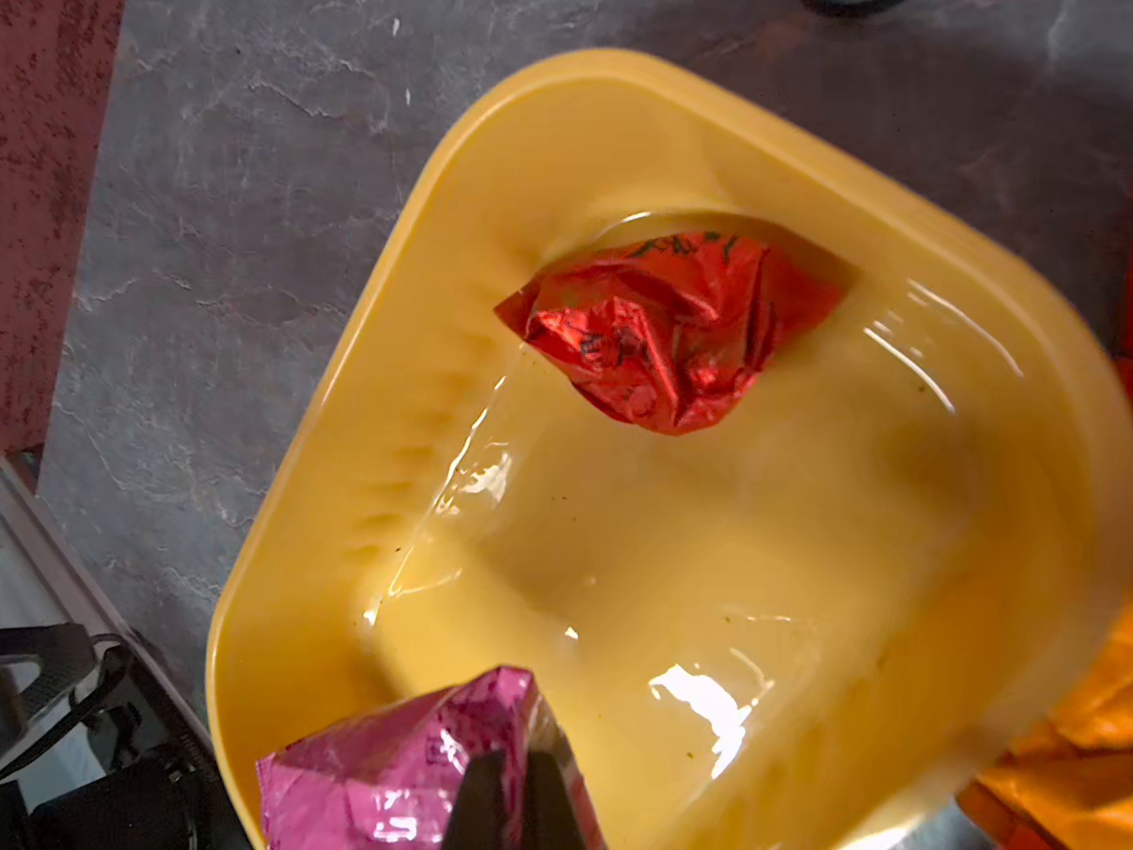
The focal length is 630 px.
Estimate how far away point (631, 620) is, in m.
0.203
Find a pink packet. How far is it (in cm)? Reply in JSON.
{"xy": [359, 790], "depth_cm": 10.7}
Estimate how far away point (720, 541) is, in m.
0.186
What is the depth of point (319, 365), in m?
0.288
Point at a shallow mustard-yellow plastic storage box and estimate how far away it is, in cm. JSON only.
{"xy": [797, 602], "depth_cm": 17.5}
